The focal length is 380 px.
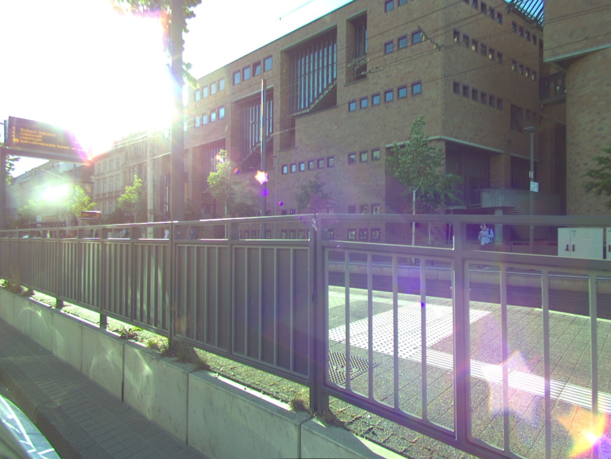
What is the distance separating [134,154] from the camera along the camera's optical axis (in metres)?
62.2

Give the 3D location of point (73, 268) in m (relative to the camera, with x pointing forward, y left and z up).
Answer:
(4.40, 2.62, -0.43)

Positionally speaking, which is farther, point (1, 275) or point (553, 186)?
point (553, 186)

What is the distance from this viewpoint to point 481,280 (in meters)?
10.7

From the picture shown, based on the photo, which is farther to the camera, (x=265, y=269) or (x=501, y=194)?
(x=501, y=194)

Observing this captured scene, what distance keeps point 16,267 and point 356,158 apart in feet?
92.4

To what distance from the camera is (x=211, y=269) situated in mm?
16266

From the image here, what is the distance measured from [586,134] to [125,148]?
207 feet

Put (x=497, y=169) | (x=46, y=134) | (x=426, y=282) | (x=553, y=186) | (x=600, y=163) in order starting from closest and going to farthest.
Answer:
(x=46, y=134) → (x=426, y=282) → (x=600, y=163) → (x=497, y=169) → (x=553, y=186)

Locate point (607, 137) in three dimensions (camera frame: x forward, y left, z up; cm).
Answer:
(2303, -1878, 555)

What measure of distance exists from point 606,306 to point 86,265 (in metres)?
8.82

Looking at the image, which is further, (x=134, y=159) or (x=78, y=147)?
(x=134, y=159)

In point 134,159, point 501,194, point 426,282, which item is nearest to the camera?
point 426,282

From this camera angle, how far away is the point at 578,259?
37.2 feet

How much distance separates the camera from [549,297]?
327 inches

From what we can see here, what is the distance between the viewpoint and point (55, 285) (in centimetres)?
491

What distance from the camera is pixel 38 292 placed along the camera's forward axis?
5956mm

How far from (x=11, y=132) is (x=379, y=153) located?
25.7 m

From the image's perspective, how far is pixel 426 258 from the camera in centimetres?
1499

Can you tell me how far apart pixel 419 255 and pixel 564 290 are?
240 inches

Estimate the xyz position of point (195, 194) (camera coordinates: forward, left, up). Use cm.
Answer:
(5068, 1445, 444)

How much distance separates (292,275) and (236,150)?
113 feet

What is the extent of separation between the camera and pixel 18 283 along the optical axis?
6062 millimetres
